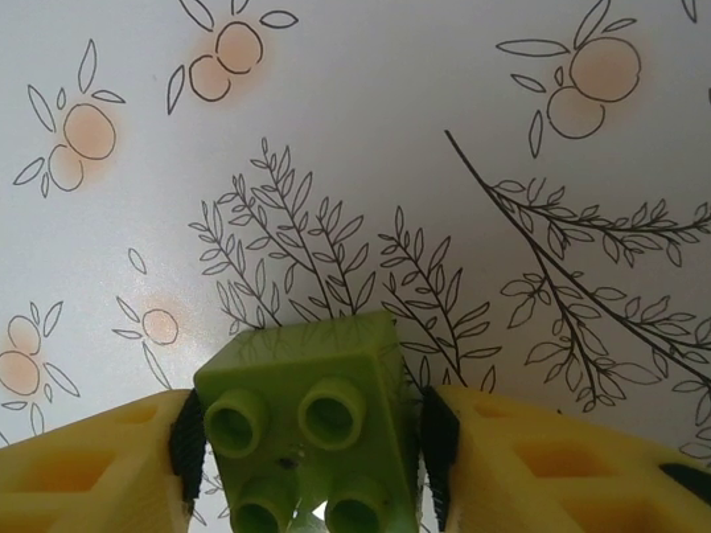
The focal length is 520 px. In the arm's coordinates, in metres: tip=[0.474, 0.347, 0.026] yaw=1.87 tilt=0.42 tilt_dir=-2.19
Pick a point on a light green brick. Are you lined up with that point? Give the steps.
Light green brick: pixel (304, 408)
Spot straight below the gripper: (314, 411)
Gap right in the picture ≈ 0.003 m
Gap up in the picture ≈ 0.009 m
Picture right, in the arm's axes = (cos(yaw), sin(yaw)) = (cos(1.87), sin(1.87)) = (-0.295, 0.956)
Picture up, in the arm's axes = (-sin(yaw), cos(yaw)) = (-0.956, -0.295)
Move = gap right × picture right + gap up × picture up = 0.003 × (-0.295, 0.956) + 0.009 × (-0.956, -0.295) = (-0.009, 0.000) m
Target = tip + move = (0.474, 0.347) + (-0.009, 0.000) = (0.465, 0.347) m
Distance to move = √((-0.009)² + 0.000²) = 0.009 m
Lined up (within 0.02 m)? 0.009 < 0.02, so yes
